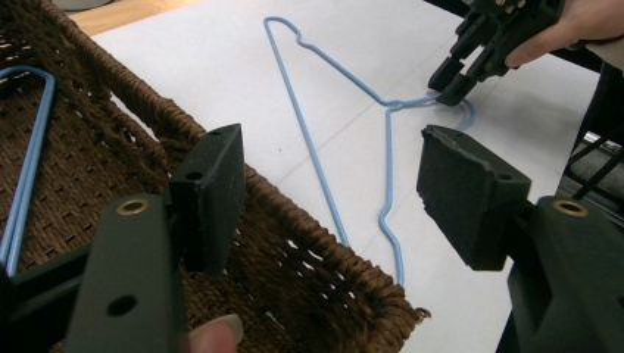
Prompt: I need to know if the spot at (376, 227) is closer than 40 centimeters to the camera.
a. No
b. Yes
Response: b.

Prompt: What is the distance between the camera and the spot at (523, 33)?
a. 45 centimeters
b. 28 centimeters
c. 115 centimeters
d. 72 centimeters
Response: b.

Prompt: What's the depth to the spot at (5, 178)?
a. 10 centimeters
b. 39 centimeters
c. 24 centimeters
d. 15 centimeters
Response: c.

Prompt: Compute the depth of the spot at (455, 316) in camera coordinates.
a. 45 centimeters
b. 22 centimeters
c. 11 centimeters
Response: b.

Prompt: How far is the spot at (558, 314) from where the picture was taken?
a. 6 centimeters
b. 11 centimeters
c. 3 centimeters
Response: a.

Prompt: Tell me: the spot at (128, 61) or the spot at (311, 191), which is nearer the camera?
a. the spot at (311, 191)
b. the spot at (128, 61)
Response: a.

